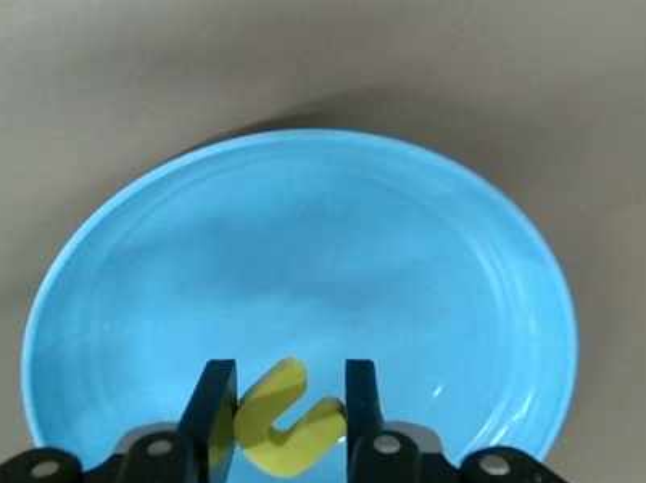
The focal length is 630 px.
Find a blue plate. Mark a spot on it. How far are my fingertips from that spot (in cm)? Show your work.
Where the fingertips would meet: at (288, 395), depth ≈ 16.4 cm
Blue plate: at (324, 248), depth ≈ 23.0 cm
Forward = object depth - fingertip depth = 23.0 - 16.4 = 6.6 cm
Right of the fingertips ≈ 0.9 cm
Down from the fingertips ≈ -3.0 cm
Total distance = √(forward² + right² + down²) = √(6.6² + 0.9² + (-3.0)²) = 7.3 cm
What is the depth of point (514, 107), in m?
0.226
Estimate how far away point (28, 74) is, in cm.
20.7
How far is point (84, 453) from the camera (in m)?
0.233
